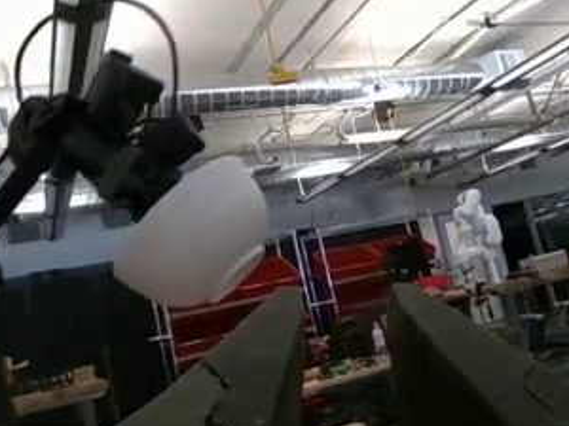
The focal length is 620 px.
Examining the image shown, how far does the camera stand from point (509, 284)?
11.772ft

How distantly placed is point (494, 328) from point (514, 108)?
2605 mm

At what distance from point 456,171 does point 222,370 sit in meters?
5.86

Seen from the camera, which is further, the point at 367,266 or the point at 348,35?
the point at 367,266

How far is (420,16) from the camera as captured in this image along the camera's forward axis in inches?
163.92

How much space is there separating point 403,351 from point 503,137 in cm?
587.8

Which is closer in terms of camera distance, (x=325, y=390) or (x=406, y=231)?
(x=325, y=390)

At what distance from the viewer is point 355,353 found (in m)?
3.62

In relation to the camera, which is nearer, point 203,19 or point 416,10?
point 203,19

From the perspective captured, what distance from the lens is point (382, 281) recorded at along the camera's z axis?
5.08 meters

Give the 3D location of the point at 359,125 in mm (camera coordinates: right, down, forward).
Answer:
(649, -756, 5294)

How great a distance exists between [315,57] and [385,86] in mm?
552

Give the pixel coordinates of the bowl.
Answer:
(190, 230)

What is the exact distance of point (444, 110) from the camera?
5.32 meters

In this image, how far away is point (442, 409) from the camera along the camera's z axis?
7.9cm

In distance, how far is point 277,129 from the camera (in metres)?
5.11

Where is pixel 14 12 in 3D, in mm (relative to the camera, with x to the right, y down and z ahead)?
(-1446, -1076, 3238)

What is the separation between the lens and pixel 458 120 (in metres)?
5.49
